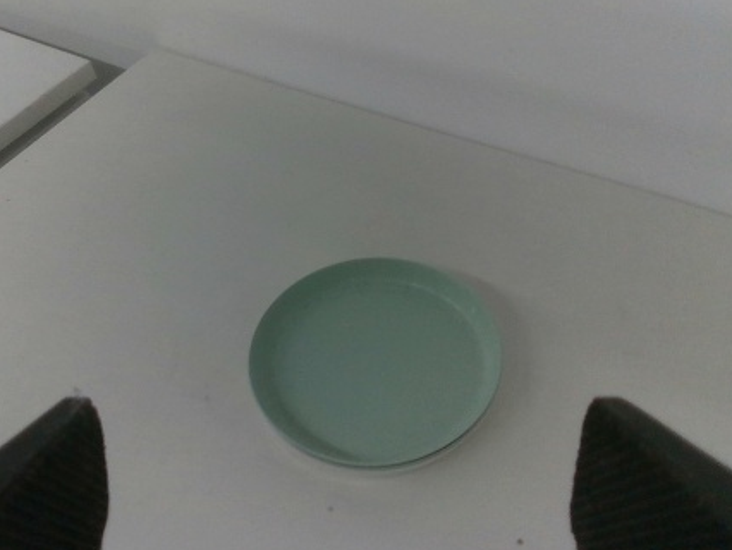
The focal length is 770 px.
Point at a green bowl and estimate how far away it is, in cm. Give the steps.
Position in the image: (377, 344)
Edge pixels: (250, 362), (499, 362)
Apparent size = 499 - 250 = 249 px
True size ≈ 18.3 cm
Depth = focal length × true size / apparent size = 770 × 18.3 / 249 = 56.6 cm
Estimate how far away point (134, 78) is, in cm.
92.1
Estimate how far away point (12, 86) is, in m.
0.927
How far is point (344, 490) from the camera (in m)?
0.523
